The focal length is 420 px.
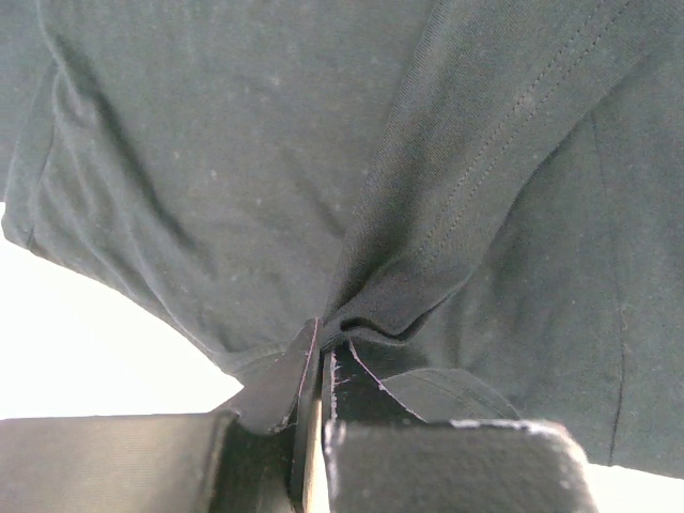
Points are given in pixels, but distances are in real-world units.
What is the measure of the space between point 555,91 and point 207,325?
0.219 m

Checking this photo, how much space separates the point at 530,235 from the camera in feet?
0.586

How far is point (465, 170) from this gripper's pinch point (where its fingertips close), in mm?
79

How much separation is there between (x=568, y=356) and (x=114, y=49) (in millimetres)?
271

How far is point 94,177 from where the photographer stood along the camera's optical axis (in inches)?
9.79

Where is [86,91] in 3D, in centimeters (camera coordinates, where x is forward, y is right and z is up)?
(23.0, -14.7, 9.4)

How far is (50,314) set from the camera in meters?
0.305

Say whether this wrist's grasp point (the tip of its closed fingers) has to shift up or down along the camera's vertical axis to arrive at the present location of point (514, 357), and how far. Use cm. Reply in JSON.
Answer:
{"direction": "down", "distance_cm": 2.1}

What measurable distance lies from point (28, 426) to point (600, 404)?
21.3 centimetres

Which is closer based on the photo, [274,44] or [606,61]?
[606,61]

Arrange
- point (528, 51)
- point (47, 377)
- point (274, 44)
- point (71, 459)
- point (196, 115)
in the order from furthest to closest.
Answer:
point (47, 377), point (196, 115), point (274, 44), point (528, 51), point (71, 459)

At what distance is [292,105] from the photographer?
195 millimetres

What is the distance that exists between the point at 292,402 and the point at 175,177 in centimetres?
18.8

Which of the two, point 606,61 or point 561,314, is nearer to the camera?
point 606,61

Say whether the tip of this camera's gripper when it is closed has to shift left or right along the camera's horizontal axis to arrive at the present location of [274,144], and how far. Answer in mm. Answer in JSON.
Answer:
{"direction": "left", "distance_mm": 29}

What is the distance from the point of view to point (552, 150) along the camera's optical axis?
15.9cm

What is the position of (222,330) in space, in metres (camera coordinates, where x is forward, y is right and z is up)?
(0.254, -0.077, -0.043)

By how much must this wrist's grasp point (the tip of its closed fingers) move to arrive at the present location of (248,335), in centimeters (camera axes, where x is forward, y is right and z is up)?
(10.0, -5.2, -2.0)

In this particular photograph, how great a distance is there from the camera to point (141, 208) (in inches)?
9.61

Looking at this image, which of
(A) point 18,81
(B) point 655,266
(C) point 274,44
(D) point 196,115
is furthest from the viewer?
(A) point 18,81

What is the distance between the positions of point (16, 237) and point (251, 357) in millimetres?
194

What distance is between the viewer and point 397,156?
15.5 cm

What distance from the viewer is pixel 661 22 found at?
13.7cm

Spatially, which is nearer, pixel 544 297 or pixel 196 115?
pixel 544 297

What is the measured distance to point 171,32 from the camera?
0.203 meters

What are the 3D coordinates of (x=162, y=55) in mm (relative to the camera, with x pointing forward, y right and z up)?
(208, -94, 103)

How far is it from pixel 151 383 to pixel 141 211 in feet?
0.414
